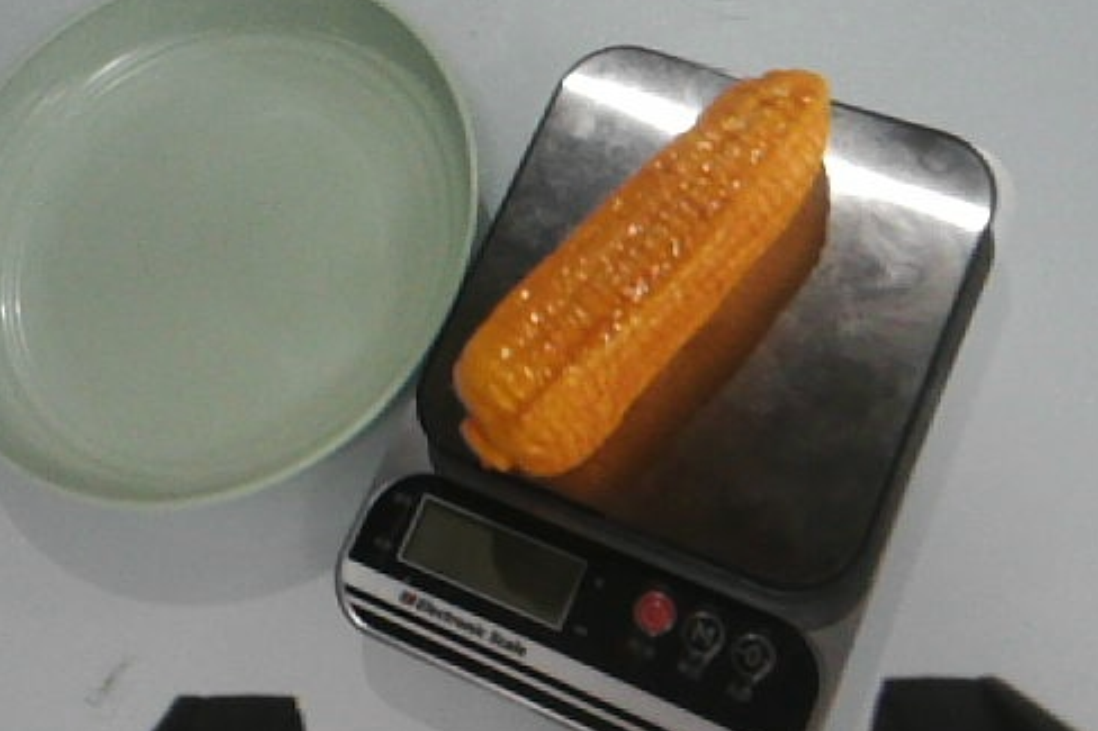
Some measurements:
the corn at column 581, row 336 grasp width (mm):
42
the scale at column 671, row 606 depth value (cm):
31
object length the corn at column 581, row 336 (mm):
138
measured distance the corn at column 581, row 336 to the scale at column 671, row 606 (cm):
8
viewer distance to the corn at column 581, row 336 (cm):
29
